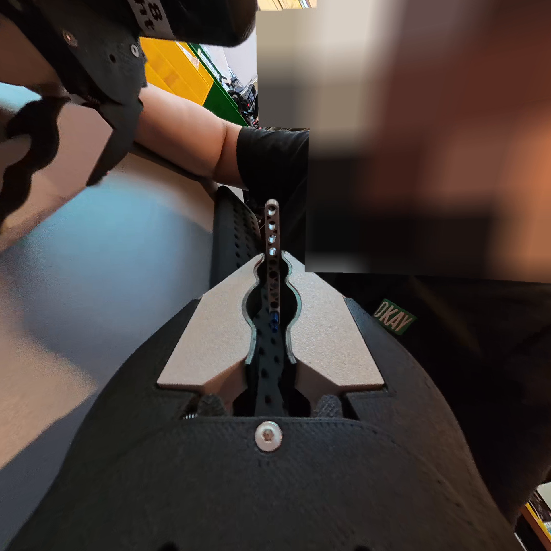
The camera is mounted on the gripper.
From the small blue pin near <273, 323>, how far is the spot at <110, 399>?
10.2 centimetres
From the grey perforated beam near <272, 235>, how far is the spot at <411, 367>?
8.8 centimetres
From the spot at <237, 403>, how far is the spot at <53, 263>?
14.3 centimetres
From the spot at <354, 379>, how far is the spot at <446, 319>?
22.2 centimetres
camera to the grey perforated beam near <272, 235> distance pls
12.8 centimetres
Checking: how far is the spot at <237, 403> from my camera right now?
16.0 centimetres
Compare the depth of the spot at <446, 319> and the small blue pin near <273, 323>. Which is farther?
The spot at <446, 319>
